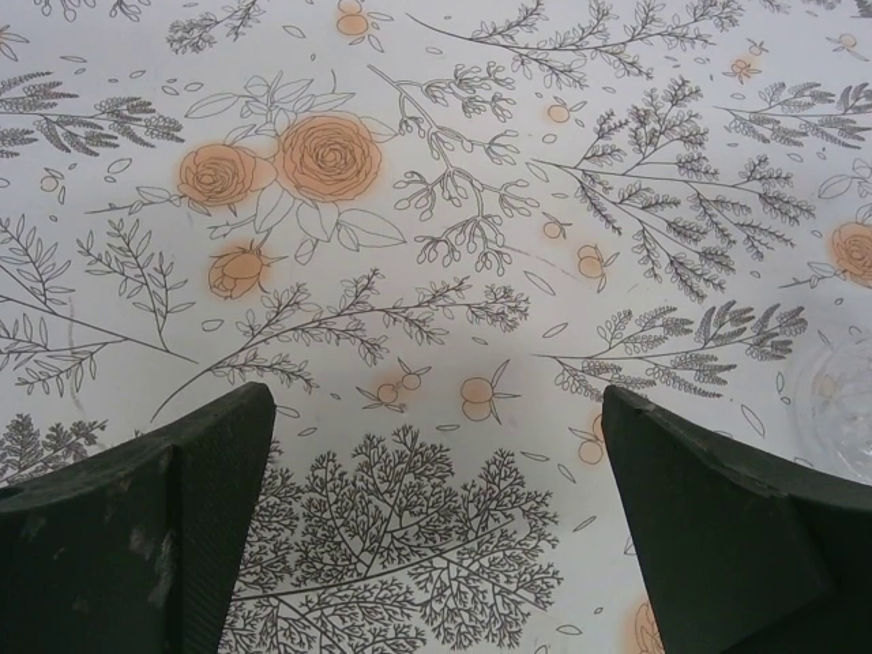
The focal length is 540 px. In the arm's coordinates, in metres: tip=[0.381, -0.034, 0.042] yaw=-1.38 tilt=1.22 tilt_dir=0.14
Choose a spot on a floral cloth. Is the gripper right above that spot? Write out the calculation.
Floral cloth: at (440, 221)
Spot straight below the gripper: (423, 415)
Offset right in the picture ≈ 0.006 m
Offset up in the picture ≈ 0.072 m
Picture right, in the arm's axes = (cos(yaw), sin(yaw)) = (cos(-1.38), sin(-1.38)) = (0.190, -0.982)
Picture up, in the arm's axes = (-sin(yaw), cos(yaw)) = (0.982, 0.190)
Move = offset right × picture right + offset up × picture up = 0.006 × (0.190, -0.982) + 0.072 × (0.982, 0.190) = (0.072, 0.008) m
New position = tip + move = (0.381, -0.034) + (0.072, 0.008) = (0.453, -0.026) m
Distance to move = √(0.072² + 0.008²) = 0.072 m
Lined up (within 0.02 m)? 0.072 ≥ 0.02, so no
